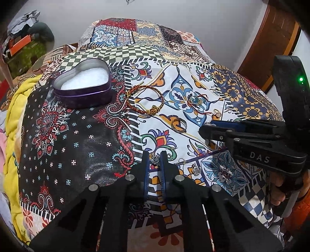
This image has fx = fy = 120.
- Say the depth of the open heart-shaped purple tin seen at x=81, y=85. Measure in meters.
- From the lens, the open heart-shaped purple tin seen at x=81, y=85 is about 0.144 m away.
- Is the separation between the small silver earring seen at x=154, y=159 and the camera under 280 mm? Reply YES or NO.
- YES
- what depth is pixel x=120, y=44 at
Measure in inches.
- The range from the camera to pixel x=120, y=44 is 17.4 in.
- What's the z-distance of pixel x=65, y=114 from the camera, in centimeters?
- Seen from the camera, pixel x=65, y=114 lies at a depth of 13.7 cm.
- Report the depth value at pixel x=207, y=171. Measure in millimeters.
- The camera sees pixel x=207, y=171 at a depth of 126 mm.
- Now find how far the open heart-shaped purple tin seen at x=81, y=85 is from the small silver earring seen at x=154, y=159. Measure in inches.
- distance from the small silver earring seen at x=154, y=159 to the open heart-shaped purple tin seen at x=81, y=85 is roughly 5.7 in
